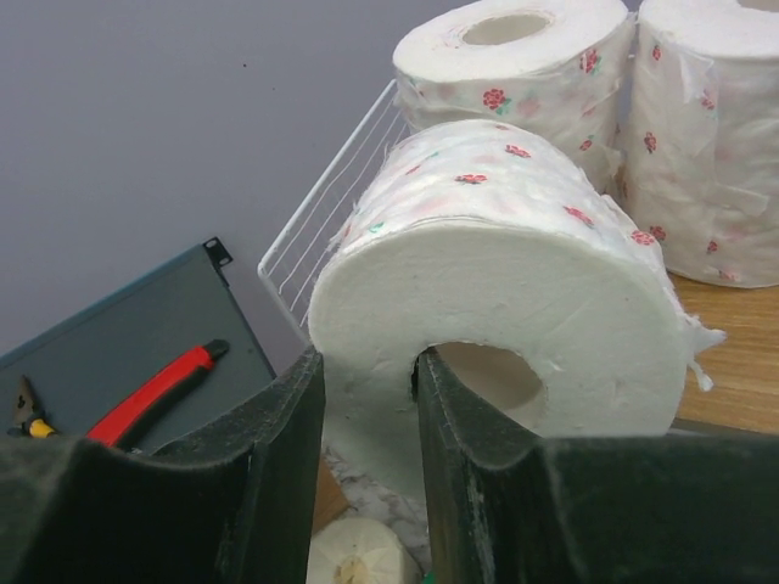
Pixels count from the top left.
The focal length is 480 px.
Quick one: fingertip distance to the roll at (537, 66)? Answer: Straight-line range from the fingertips to the roll at (537, 66): 14.0 cm.
